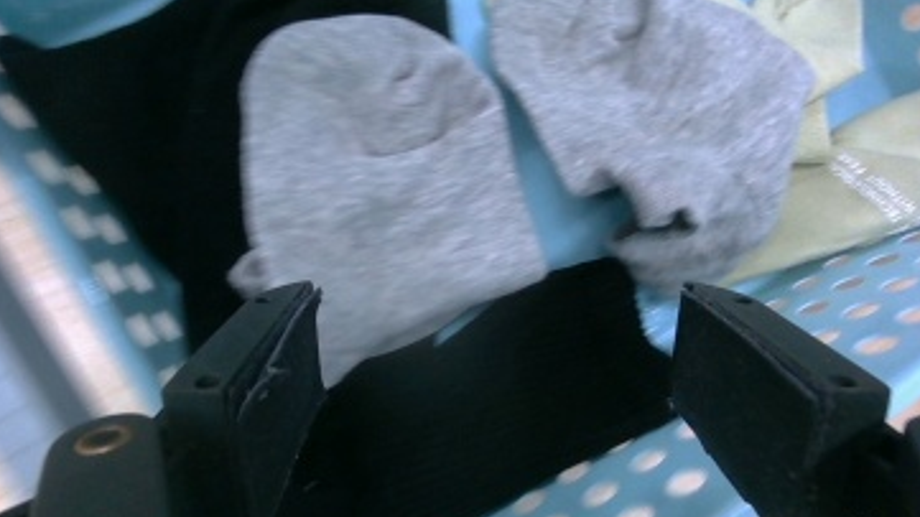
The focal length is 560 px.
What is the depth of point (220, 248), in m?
0.153
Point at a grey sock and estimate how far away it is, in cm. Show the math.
Pixel: (388, 217)
Edges: (251, 235), (501, 108)
Apparent span = √((501 - 251)² + (235 - 108)²) = 280 px
True span ≈ 8.0 cm
Depth = focal length · true span / apparent span = 560 · 8.0 / 280 = 16.0 cm
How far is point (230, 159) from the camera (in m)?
0.155
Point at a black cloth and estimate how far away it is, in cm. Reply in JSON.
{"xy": [131, 92], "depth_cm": 14.0}
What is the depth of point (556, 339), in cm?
17.9
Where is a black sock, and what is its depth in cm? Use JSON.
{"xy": [457, 421], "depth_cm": 16.9}
